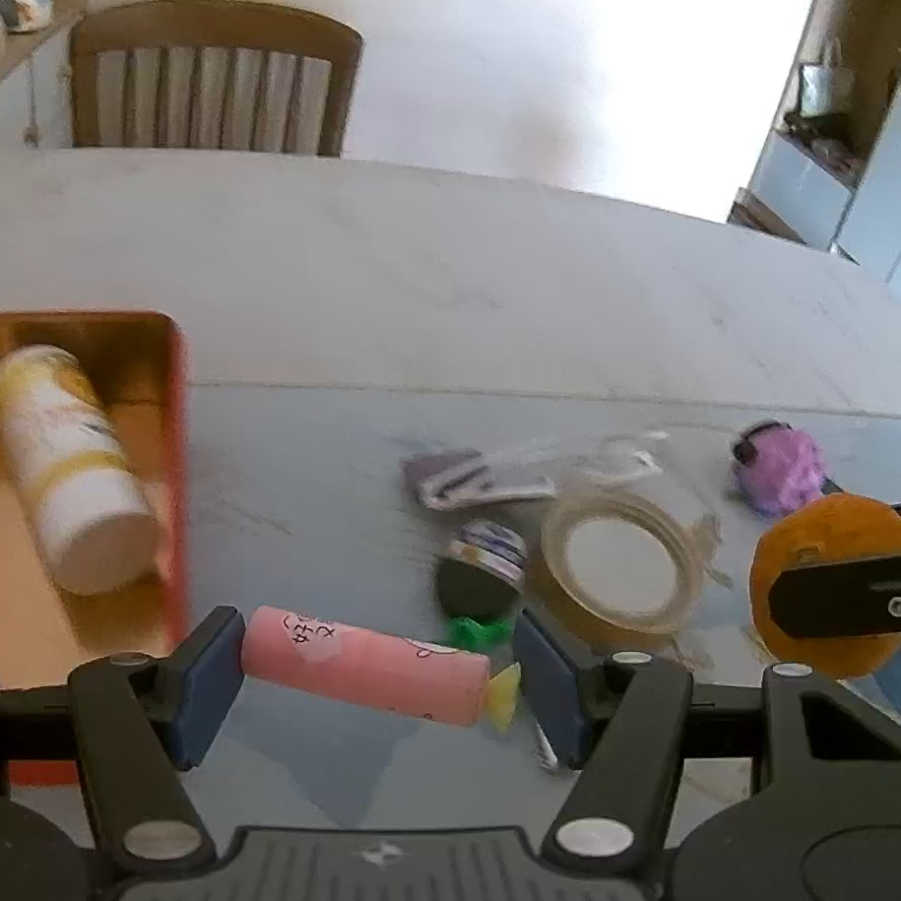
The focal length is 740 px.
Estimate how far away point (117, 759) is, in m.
0.072
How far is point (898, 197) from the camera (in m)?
2.002
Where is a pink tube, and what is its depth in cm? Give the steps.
Position in the image: (357, 660)
Edge pixels: (357, 705), (374, 631)
Apparent size = sqrt((374 - 357)**2 + (705 - 631)**2) = 76 px
Actual size ~ 1.6 cm
Distance from the camera = focal length * actual size / apparent size = 740 * 1.6 / 76 = 15.6 cm
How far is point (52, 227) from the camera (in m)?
0.465
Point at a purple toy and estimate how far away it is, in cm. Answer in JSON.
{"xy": [782, 467], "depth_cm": 33.9}
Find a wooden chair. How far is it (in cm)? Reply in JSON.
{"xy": [210, 76], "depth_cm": 104.5}
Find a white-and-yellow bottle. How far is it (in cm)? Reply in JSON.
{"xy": [72, 471], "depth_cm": 24.7}
